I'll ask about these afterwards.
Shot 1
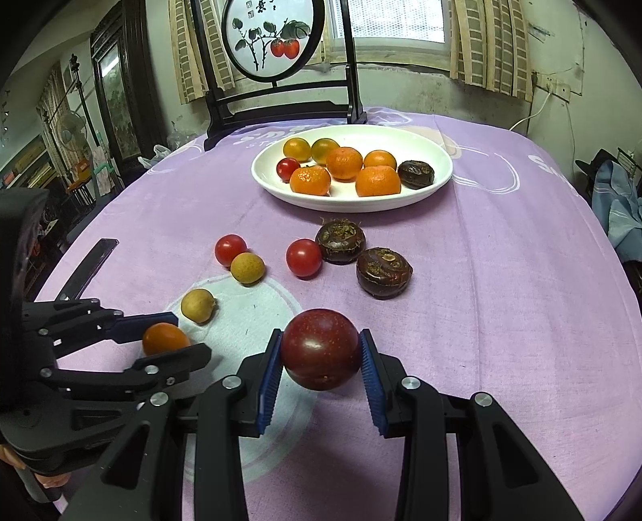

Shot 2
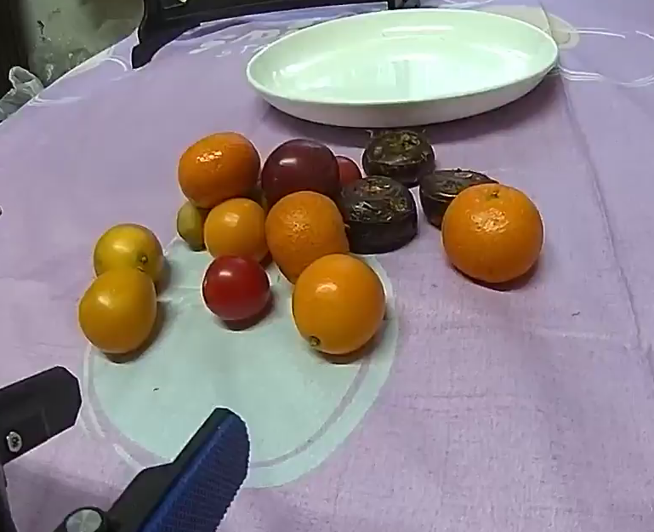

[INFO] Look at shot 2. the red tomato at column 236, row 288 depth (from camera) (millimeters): 227
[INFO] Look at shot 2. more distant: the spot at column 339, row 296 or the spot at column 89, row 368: spot at column 89, row 368
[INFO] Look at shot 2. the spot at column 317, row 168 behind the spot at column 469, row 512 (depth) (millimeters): 104
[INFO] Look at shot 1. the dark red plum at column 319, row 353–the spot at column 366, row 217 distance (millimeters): 177
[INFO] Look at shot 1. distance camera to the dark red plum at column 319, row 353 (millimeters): 95
